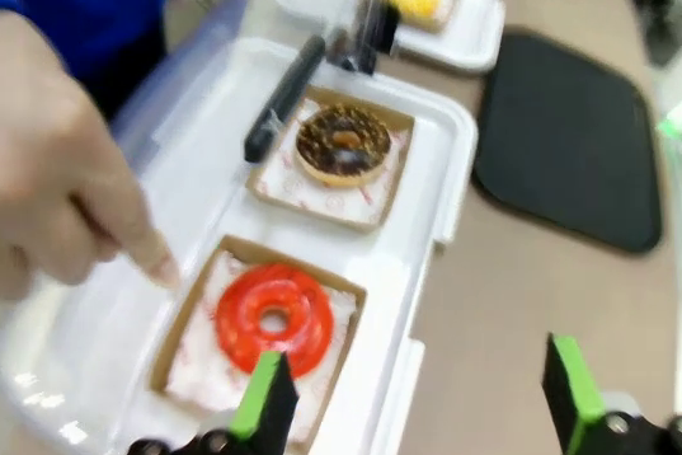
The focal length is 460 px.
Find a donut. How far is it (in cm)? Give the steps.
Position in the image: (278, 290)
Edges: (216, 313), (332, 325)
Apparent span = sqrt((332 - 216)**2 + (325 - 313)**2) = 117 px
Real span ~ 8.9 cm
Distance = focal length * real span / apparent span = 460 * 8.9 / 117 = 35.0 cm
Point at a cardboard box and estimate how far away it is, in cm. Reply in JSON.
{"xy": [248, 252], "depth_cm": 36.4}
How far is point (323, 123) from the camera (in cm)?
44.2
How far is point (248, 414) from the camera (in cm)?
9.8
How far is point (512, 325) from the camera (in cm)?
40.8
